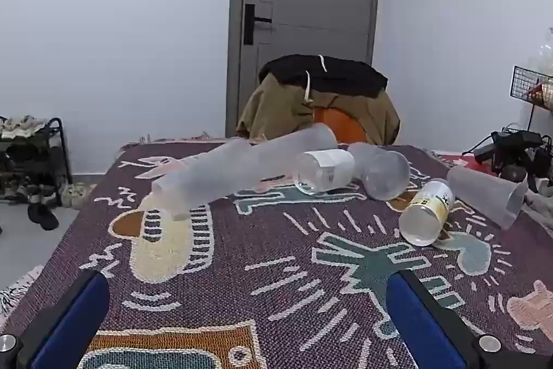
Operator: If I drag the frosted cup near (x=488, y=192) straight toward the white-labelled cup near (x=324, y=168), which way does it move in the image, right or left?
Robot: left
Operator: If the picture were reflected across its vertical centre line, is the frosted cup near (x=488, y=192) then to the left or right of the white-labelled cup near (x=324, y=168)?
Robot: left
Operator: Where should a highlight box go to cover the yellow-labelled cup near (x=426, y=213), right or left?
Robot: right
